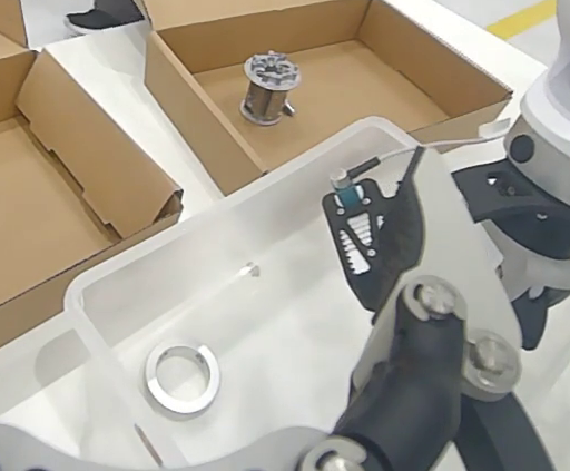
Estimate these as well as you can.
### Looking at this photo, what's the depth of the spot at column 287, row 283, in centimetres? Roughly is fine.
46 cm or so.

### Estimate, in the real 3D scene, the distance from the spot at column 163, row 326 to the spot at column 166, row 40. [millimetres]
294 mm

